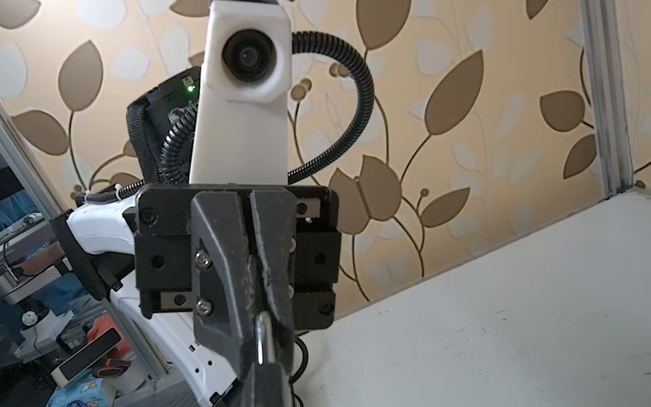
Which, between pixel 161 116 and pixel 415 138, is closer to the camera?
pixel 161 116

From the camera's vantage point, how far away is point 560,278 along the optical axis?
2.217 feet

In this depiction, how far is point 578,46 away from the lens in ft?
2.60

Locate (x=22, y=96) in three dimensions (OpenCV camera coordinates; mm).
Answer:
(-538, -180, 612)

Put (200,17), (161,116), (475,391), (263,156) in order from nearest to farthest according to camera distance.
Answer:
(263,156)
(161,116)
(475,391)
(200,17)

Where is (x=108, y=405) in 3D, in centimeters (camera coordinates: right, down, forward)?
(-48.2, 42.0, 76.4)

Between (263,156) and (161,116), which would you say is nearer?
(263,156)

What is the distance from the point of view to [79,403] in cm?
74.7

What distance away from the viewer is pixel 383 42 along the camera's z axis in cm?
71.3

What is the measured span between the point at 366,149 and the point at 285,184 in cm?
57.9

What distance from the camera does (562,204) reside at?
0.88m

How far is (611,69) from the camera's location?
78.1 cm

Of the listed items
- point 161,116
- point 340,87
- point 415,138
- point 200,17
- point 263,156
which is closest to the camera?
point 263,156

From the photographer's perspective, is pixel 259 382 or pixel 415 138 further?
pixel 415 138

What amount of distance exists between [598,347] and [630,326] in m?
0.05

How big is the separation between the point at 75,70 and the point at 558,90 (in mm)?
889

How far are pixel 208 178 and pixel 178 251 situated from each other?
0.121 ft

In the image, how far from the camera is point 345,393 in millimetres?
605

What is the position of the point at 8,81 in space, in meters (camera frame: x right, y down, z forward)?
(-0.556, -0.201, 0.601)

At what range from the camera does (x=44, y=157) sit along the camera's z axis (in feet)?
2.12

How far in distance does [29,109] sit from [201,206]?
688 mm

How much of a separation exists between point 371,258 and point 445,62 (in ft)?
1.25

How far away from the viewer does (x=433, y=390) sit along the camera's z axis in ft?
1.85
